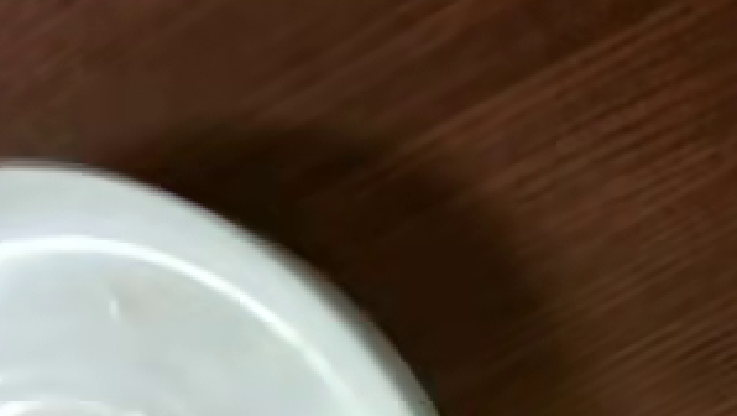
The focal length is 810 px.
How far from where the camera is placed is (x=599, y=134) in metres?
0.171

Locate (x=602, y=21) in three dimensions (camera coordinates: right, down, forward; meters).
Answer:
(0.050, -0.039, 0.174)

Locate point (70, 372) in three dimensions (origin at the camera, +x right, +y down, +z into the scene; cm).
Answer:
(-6.8, 3.8, 18.2)

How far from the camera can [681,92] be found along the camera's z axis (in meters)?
0.168

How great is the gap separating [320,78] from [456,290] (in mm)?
58

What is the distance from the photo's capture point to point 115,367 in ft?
0.588

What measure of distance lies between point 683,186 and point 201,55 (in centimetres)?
11.3

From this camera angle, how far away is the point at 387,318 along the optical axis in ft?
0.576

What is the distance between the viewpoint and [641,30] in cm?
17.2

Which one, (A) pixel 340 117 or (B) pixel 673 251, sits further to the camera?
(A) pixel 340 117

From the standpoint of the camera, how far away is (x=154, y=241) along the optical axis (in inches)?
6.47

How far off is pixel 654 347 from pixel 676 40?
6.4 centimetres

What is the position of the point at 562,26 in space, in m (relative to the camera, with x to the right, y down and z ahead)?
(0.042, -0.039, 0.176)

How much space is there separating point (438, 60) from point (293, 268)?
0.197 ft

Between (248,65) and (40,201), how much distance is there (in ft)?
0.183

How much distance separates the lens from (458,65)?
18.0cm

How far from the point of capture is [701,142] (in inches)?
6.52

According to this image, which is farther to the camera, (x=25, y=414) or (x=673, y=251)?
(x=25, y=414)

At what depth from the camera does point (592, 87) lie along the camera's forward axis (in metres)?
0.172

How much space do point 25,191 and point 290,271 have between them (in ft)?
0.197
